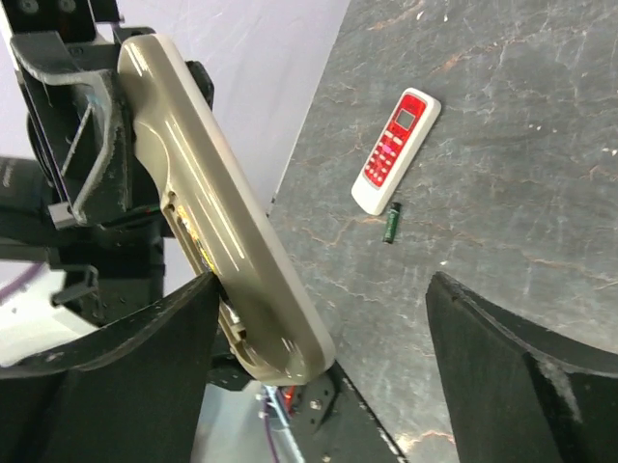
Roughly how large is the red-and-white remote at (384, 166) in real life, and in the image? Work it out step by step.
Real size: about 13.1 cm
Edges: (361, 207), (425, 94)
Size in pixels = sqrt((425 - 361)^2 + (207 - 94)^2) = 130 px
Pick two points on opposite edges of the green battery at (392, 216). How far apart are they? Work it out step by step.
Real size: about 4.1 cm
Edges: (387, 242), (396, 202)
Size in pixels = sqrt((396 - 387)^2 + (242 - 202)^2) = 41 px
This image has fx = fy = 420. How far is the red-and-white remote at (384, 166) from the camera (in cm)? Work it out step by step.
Distance from the camera = focal length * real size / size in pixels = 420 * 13.1 / 130 = 42.3 cm
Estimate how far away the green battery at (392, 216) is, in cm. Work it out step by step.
Distance from the camera = focal length * real size / size in pixels = 420 * 4.1 / 41 = 42.0 cm
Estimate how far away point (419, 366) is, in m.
0.366
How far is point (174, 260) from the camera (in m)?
0.733
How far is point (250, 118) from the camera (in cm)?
68.9
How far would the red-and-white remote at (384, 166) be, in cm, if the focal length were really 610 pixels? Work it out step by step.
Distance from the camera = focal length * real size / size in pixels = 610 * 13.1 / 130 = 61.5 cm
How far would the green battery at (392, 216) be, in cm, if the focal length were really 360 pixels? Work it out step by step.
Distance from the camera = focal length * real size / size in pixels = 360 * 4.1 / 41 = 36.0 cm
